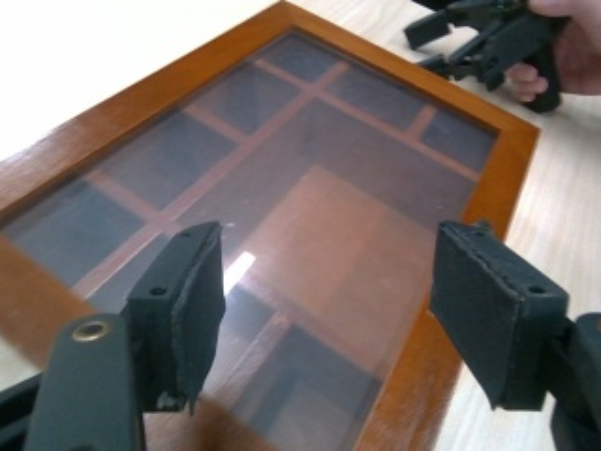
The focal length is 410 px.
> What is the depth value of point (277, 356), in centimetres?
Its depth is about 14.3 cm.
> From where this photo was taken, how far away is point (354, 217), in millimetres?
Depth: 200 mm.
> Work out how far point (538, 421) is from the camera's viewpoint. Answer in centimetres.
About 20.9 cm from the camera.
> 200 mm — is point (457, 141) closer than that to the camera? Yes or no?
no
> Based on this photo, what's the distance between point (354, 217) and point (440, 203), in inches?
Roughly 2.0 in.
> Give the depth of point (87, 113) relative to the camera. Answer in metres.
The depth is 0.189 m.
